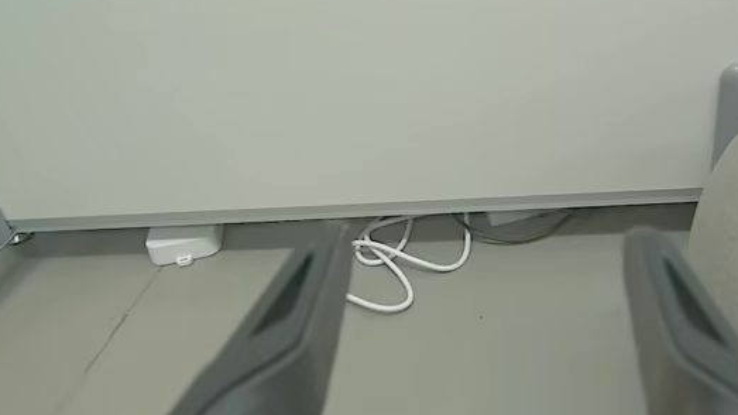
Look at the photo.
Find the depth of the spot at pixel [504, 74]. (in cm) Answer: 74.2
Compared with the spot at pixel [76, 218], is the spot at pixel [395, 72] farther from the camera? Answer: no
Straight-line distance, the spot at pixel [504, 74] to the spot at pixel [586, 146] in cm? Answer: 13.2
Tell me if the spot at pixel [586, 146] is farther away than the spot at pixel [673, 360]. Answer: yes
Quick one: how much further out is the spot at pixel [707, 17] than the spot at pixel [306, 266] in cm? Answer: 56.1
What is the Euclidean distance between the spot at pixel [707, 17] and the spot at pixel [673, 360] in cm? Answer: 69.6
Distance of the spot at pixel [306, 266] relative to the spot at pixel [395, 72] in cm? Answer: 68.8
